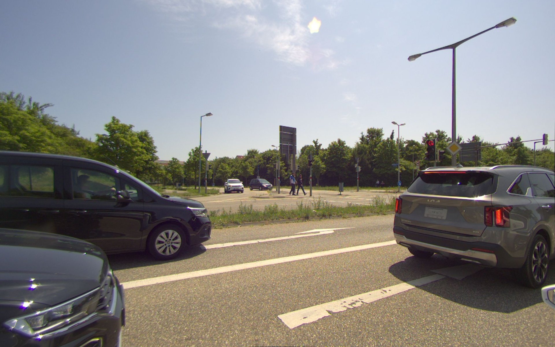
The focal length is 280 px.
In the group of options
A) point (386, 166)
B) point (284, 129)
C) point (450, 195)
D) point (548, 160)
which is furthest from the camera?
point (548, 160)

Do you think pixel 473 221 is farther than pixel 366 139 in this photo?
No

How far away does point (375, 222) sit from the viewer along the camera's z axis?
910cm

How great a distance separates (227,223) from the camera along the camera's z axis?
27.5 ft

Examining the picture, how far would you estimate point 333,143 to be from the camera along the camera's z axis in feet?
204

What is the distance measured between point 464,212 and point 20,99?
4172 cm

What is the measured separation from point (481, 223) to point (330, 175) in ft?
200

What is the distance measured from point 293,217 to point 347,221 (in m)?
1.79

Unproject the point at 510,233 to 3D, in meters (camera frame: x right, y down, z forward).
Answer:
(3.01, 0.73, 3.71)

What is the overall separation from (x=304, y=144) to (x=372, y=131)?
762 inches

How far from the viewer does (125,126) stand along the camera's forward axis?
2835cm

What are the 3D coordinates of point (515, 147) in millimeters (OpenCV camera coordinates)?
(50862, -5926, 61412)

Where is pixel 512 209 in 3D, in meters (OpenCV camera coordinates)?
(3.08, 0.43, 3.76)

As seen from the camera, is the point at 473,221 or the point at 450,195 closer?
the point at 473,221

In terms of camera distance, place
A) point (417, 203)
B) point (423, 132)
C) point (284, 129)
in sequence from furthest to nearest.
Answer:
1. point (423, 132)
2. point (284, 129)
3. point (417, 203)

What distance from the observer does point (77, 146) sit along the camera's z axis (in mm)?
31698

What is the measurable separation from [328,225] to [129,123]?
26686 mm

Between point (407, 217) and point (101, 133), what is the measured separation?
98.0 feet

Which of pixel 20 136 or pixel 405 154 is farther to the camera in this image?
pixel 405 154

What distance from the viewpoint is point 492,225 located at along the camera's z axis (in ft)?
12.3

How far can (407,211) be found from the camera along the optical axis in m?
4.67

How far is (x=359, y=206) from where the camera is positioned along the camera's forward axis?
39.6 ft

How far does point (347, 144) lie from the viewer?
67100mm
